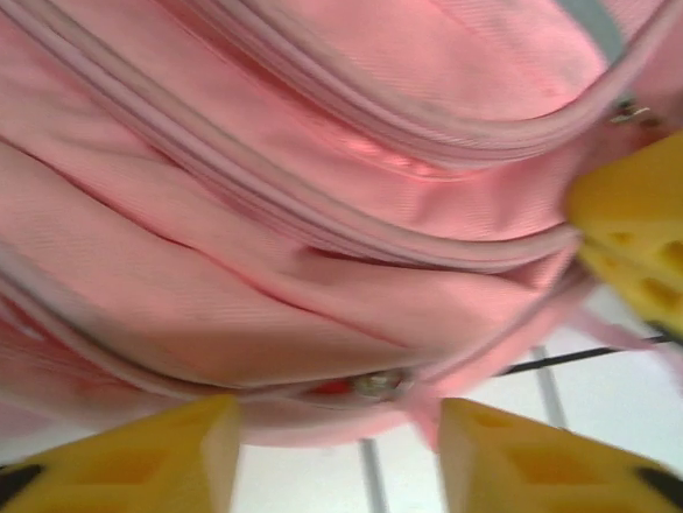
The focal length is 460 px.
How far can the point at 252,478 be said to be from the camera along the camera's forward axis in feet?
0.610

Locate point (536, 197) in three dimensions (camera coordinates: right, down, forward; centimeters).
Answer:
(5.2, -1.6, 12.5)

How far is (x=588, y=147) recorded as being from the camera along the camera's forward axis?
0.135m

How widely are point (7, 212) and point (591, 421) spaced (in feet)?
0.851

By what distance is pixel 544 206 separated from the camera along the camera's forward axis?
0.409 ft

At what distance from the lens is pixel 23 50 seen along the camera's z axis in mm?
100

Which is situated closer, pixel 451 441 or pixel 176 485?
pixel 176 485

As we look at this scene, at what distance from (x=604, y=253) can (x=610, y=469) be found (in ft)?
0.249

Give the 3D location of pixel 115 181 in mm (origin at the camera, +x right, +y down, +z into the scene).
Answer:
(-50, -17, 101)

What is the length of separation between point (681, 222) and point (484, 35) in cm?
6.2

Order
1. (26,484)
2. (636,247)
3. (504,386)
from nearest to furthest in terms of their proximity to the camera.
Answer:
(26,484), (636,247), (504,386)

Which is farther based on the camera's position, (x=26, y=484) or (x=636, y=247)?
(x=636, y=247)

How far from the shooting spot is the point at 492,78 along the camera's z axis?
0.375 feet

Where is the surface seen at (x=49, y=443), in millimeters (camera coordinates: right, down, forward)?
(-110, 70, 170)

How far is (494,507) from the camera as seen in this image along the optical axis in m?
0.066

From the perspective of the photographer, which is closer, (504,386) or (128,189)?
(128,189)

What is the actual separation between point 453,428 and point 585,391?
19.1 cm

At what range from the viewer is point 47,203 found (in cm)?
9.4

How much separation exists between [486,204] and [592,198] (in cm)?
2.8

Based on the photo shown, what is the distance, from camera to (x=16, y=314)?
0.099 m

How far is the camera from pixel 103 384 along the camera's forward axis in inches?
4.25

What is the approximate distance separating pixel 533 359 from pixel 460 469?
6.83 inches

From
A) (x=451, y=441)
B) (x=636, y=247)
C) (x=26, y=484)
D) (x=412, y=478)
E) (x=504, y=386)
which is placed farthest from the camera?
(x=504, y=386)
